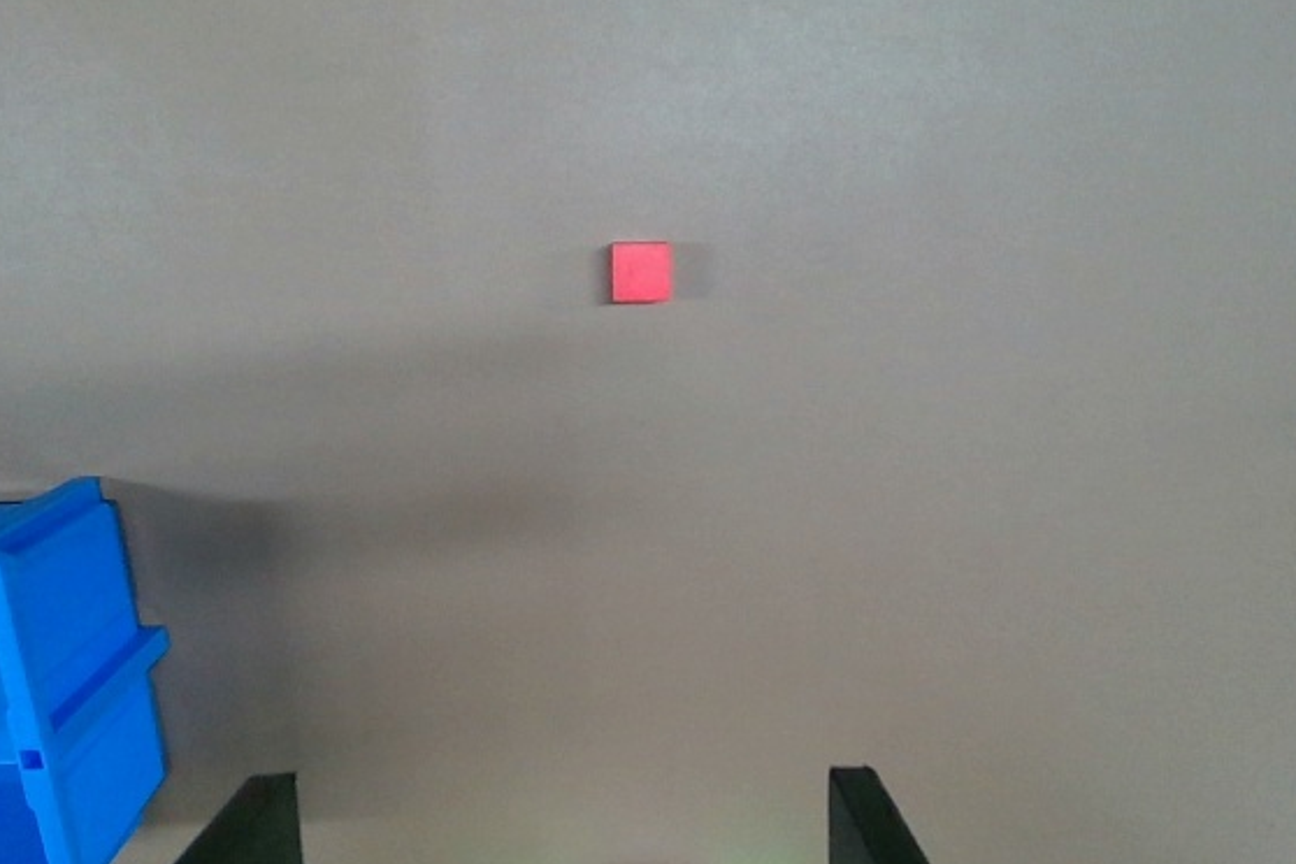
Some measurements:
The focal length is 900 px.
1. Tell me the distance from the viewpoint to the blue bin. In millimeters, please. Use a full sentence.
The distance from the camera to the blue bin is 503 mm.
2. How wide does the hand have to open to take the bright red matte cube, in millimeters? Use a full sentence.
Measured across, the bright red matte cube comes to 36 mm.
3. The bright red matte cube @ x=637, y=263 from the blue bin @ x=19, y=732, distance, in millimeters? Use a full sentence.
The bright red matte cube @ x=637, y=263 and the blue bin @ x=19, y=732 are 447 mm apart.
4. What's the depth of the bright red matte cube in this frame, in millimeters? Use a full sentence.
From where the picture was taken, the bright red matte cube is about 551 mm away.
